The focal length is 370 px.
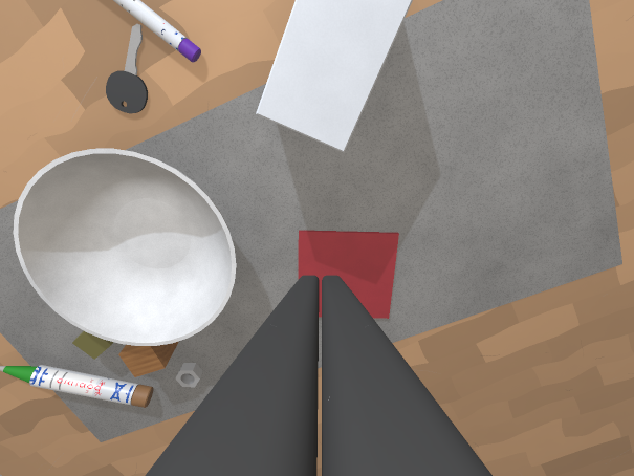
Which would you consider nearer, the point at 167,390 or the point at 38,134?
the point at 38,134

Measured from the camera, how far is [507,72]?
0.245 meters

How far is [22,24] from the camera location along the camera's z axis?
233mm

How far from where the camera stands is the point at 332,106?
0.182 meters

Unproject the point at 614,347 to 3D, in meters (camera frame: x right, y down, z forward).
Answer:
(0.272, 0.100, 0.334)

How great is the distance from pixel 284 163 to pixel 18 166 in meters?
0.196

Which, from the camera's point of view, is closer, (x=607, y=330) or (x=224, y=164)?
(x=224, y=164)

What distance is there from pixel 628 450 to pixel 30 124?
62.2 centimetres

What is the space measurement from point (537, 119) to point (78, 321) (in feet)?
1.180

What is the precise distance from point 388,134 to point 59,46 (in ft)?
0.744

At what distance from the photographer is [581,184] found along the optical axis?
0.901 feet

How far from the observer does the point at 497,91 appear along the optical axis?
0.818 feet

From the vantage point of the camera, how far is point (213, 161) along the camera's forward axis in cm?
26.7

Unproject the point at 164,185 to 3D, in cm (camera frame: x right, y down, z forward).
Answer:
(-11.1, -3.9, 26.4)

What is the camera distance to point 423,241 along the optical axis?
292mm

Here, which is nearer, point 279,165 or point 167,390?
point 279,165

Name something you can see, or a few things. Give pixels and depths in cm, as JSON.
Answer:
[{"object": "block", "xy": [147, 358], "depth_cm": 29.0}, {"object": "pen", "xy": [149, 18], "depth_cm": 22.3}, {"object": "key", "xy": [128, 80], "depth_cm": 24.3}, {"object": "box", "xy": [333, 56], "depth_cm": 17.4}, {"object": "cube", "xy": [91, 344], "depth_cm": 30.2}, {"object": "tile", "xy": [353, 263], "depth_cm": 29.6}]

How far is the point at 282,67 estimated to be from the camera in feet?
0.576
